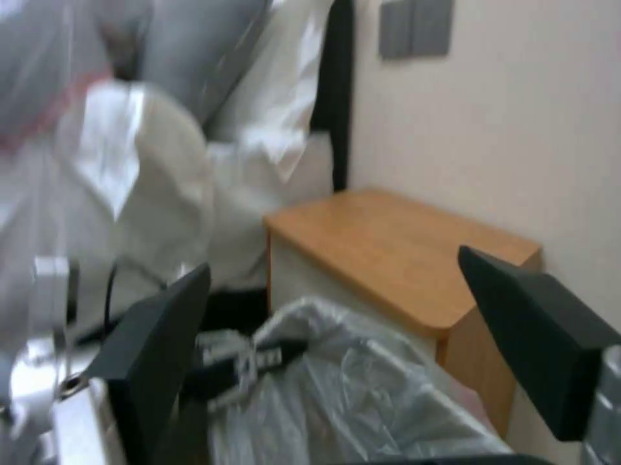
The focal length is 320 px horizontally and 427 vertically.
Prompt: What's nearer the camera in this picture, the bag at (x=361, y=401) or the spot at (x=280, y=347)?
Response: The bag at (x=361, y=401)

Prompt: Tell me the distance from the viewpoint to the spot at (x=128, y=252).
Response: 19.4in

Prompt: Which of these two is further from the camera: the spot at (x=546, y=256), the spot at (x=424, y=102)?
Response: The spot at (x=424, y=102)

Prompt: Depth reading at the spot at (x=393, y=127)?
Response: 29.4in

